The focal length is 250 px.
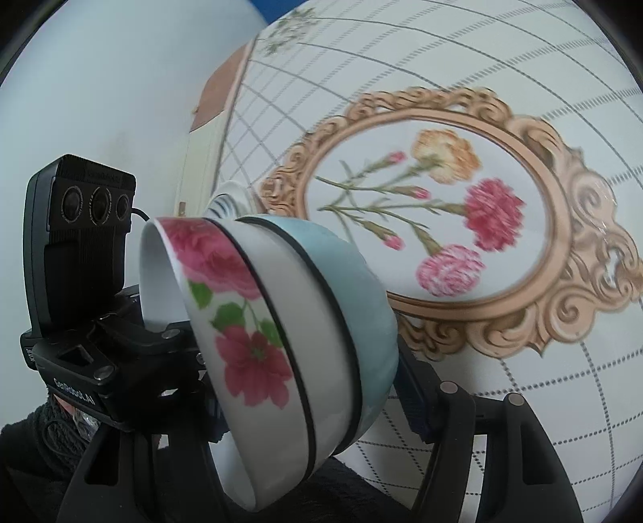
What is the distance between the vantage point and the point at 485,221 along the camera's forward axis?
0.424ft

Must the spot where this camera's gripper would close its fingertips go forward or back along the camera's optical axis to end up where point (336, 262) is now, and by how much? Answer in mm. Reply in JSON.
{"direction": "back", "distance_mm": 51}

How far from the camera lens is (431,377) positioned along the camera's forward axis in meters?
0.079

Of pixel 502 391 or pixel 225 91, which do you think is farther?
pixel 225 91

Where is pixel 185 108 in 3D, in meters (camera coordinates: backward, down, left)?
(-0.560, -0.511, 0.410)

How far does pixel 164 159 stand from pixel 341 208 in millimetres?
680

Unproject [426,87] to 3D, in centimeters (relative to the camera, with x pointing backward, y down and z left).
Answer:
(-14.3, -14.8, -8.6)

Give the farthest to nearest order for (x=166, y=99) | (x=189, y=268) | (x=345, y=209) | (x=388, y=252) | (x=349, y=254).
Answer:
(x=166, y=99) > (x=345, y=209) > (x=388, y=252) > (x=349, y=254) > (x=189, y=268)

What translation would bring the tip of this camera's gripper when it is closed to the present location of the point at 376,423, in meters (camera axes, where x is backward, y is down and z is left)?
(-0.062, 0.099, -0.051)

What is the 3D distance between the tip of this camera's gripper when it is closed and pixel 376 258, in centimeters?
9.0

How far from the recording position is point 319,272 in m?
0.071

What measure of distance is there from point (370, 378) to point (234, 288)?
0.048 metres

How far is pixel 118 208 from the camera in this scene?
0.369 feet

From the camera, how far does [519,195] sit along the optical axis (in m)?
0.110

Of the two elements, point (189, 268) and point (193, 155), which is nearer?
point (189, 268)

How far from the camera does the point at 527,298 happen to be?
11.1cm

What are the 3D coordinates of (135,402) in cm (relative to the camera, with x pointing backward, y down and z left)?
(-4.5, 3.4, 4.8)

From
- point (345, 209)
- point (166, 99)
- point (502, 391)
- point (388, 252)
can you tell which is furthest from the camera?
point (166, 99)

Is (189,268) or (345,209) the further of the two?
(345,209)

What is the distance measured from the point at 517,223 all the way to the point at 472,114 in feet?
0.272

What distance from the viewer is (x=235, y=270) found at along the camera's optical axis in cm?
5.7

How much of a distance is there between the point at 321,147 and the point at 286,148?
0.061 meters

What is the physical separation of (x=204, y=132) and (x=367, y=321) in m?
0.639

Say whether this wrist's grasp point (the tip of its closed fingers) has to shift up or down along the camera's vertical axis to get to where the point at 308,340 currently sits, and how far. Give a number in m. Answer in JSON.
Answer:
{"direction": "up", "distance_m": 0.020}

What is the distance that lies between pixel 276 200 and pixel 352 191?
11.2 centimetres

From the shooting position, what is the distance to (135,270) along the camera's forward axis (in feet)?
2.070

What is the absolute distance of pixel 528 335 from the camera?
0.109 m
